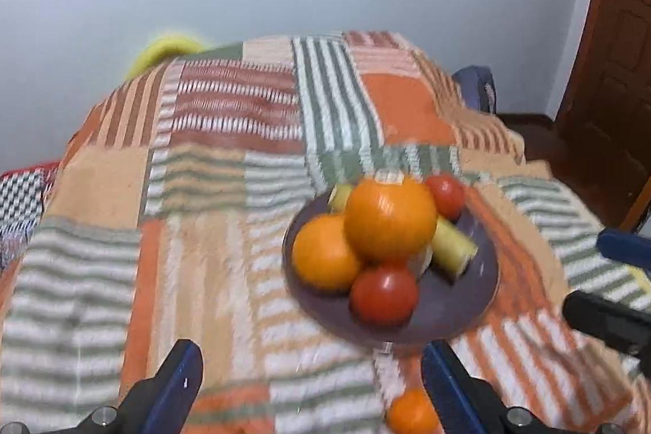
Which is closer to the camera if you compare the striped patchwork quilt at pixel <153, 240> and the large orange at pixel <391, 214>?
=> the large orange
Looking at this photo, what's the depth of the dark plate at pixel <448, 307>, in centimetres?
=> 27.2 cm
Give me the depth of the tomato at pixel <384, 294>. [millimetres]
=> 242 mm
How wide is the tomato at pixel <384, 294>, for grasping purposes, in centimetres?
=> 5.0 cm
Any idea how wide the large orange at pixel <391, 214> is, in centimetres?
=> 6.6 cm
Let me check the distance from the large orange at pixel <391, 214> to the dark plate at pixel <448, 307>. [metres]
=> 0.102 m
